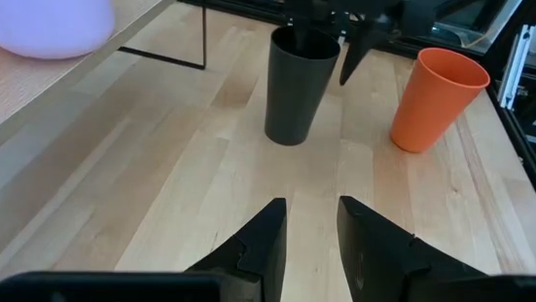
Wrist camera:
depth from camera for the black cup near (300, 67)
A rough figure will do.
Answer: About 33 cm
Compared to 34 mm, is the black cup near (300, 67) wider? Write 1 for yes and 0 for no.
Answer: 1
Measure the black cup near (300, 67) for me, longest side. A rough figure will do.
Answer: About 13 cm
